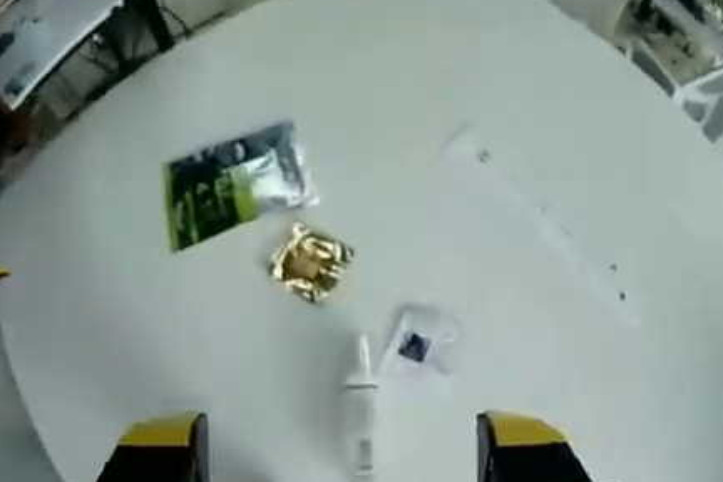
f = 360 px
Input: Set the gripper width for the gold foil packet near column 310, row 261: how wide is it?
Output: 0.061m
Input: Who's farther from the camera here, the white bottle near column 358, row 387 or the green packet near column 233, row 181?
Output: the green packet
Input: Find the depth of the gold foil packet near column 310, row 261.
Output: 0.321m
